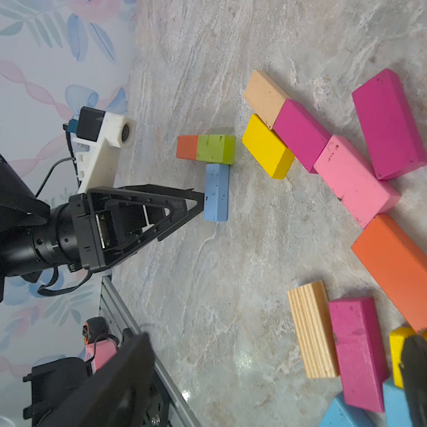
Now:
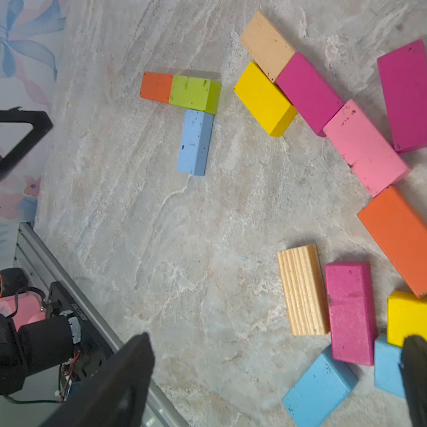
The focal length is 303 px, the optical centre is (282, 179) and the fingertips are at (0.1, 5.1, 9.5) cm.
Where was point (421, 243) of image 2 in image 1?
[412, 273]
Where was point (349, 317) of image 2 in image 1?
[355, 357]
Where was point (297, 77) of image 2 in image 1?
[289, 121]
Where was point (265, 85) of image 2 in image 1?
[264, 133]
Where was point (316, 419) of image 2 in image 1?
out of view
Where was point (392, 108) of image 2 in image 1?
[369, 138]
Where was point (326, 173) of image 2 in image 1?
[325, 208]
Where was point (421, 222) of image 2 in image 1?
[414, 250]
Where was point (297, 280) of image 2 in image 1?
[306, 318]
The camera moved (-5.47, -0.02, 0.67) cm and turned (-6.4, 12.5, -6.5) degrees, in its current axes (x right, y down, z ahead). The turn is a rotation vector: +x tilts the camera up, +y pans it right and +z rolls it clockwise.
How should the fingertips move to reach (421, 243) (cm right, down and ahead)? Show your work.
Same point in image 1: (412, 273)
Lens distortion: small
Without the rotation = (412, 273) rotated by (6.4, -12.5, 6.5) degrees = (329, 242)
Disparity in x = 329 - 421 = -92 px
Pixels from centre = 329 - 282 = 47 px
Depth = (focal length × move right - pixels from centre × move ahead) / disparity = (303 × (-5.47) - 47 × 0.67) / (-92) = (-1657.41 - 31.49) / (-92) = -1688.9 / (-92) = 18.4 cm
Right of the camera ≈ 8.5 cm
Down from the camera ≈ 3.6 cm
Offset = (right, down, depth) - fingertips = (8.5, 3.6, 18.4) - (0.1, 5.1, 9.5) = (8.4, -1.5, 8.9) cm
Would the fingertips close on that exact spot? no
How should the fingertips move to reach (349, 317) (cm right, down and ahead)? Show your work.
Same point in image 1: (355, 357)
Lens distortion: small
Without the rotation = (355, 357) rotated by (6.4, -12.5, 6.5) degrees = (268, 314)
Disparity in x = 268 - 349 = -81 px
Pixels from centre = 268 - 282 = -14 px
Depth = (focal length × move right - pixels from centre × move ahead) / disparity = (303 × (-5.47) - (-14) × 0.67) / (-81) = (-1657.41 - (-9.38)) / (-81) = -1648.03 / (-81) = 20.3 cm
Right of the camera ≈ 4.5 cm
Down from the camera ≈ 8.7 cm
Offset = (right, down, depth) - fingertips = (4.5, 8.7, 20.3) - (0.1, 5.1, 9.5) = (4.4, 3.6, 10.8) cm
Would the fingertips close on that exact spot? no
